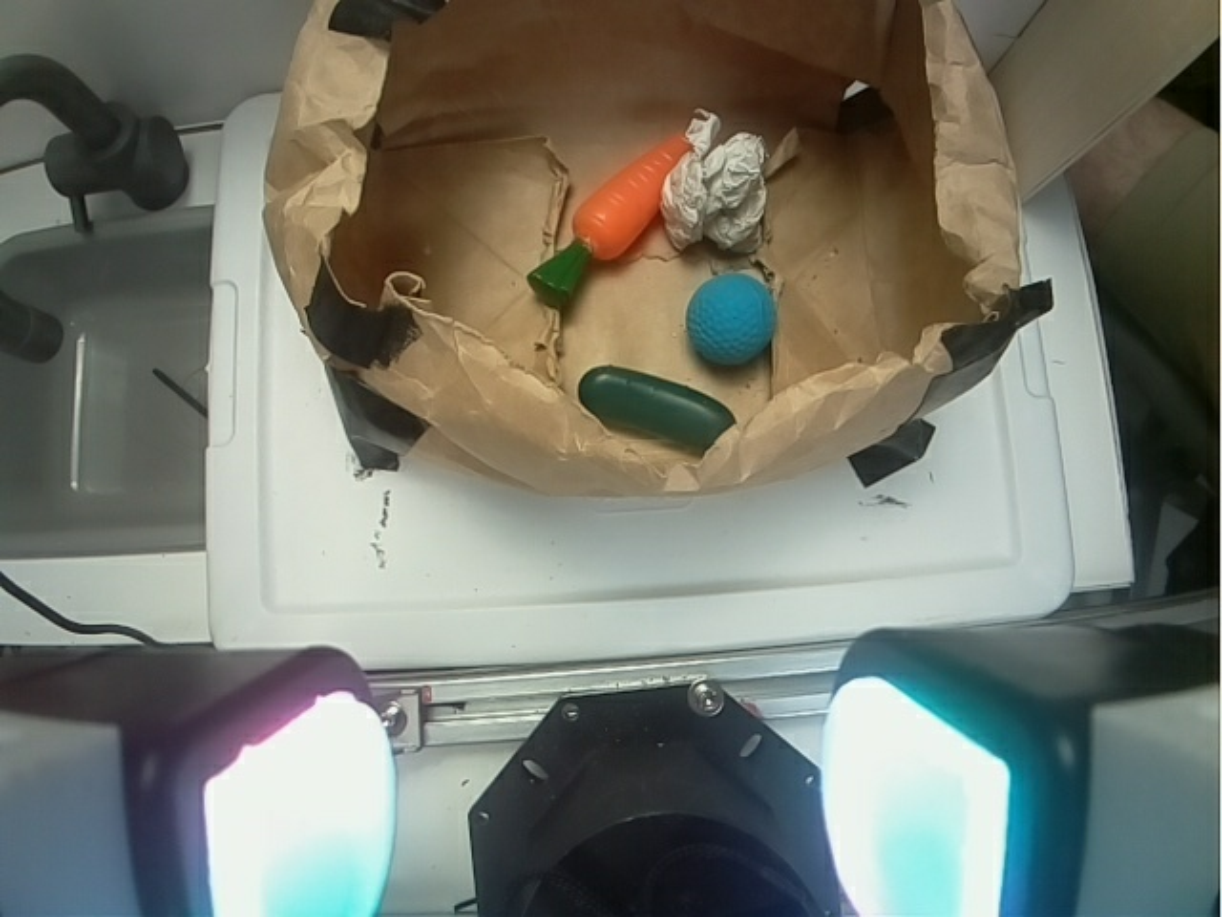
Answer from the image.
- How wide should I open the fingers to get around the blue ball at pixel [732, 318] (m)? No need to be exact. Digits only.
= 0.04
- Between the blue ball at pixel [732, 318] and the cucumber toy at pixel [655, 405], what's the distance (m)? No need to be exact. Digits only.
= 0.05
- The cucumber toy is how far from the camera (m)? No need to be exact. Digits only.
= 0.28
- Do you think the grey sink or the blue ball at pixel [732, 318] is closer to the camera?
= blue ball
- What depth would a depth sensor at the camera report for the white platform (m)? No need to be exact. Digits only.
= 0.29
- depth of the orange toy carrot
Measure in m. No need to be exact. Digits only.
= 0.28
